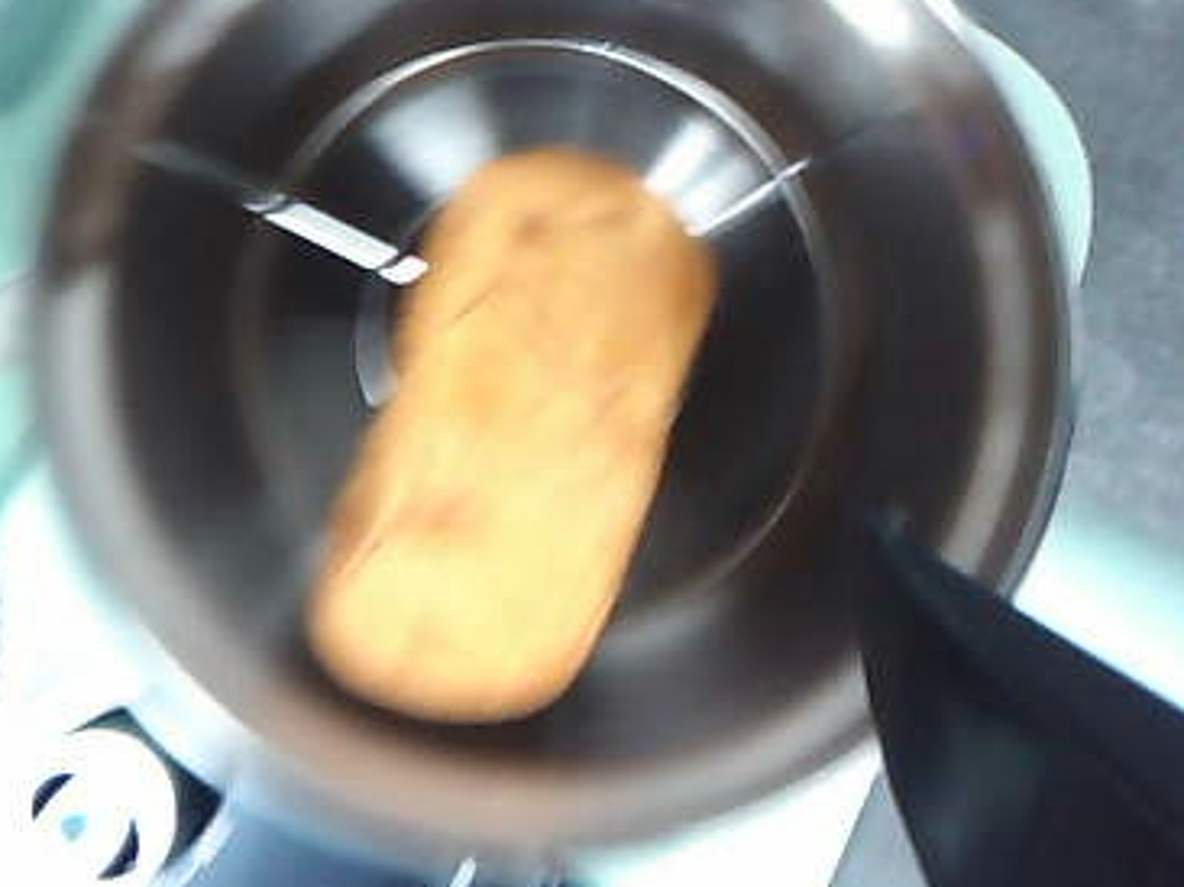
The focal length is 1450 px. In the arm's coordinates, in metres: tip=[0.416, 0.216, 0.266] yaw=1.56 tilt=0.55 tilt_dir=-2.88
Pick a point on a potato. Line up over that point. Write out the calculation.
Potato: at (522, 435)
Going straight down, the gripper lands at: (524, 534)
Gap right in the image ~ 0.000 m
Gap up in the image ~ 0.014 m
Image right, in the arm's axes = (cos(yaw), sin(yaw)) = (cos(1.56), sin(1.56)) = (0.011, 1.000)
Image up, in the arm's axes = (-sin(yaw), cos(yaw)) = (-1.000, 0.011)
Move = gap right * image right + gap up * image up = 0.000 * (0.011, 1.000) + 0.014 * (-1.000, 0.011) = (-0.014, 0.000) m
Target = tip + move = (0.416, 0.216) + (-0.014, 0.000) = (0.402, 0.216) m
Distance to move = sqrt((-0.014)**2 + 0.000**2) = 0.014 m
Lined up to begin with (within 0.02 m)? 0.014 < 0.02, so yes
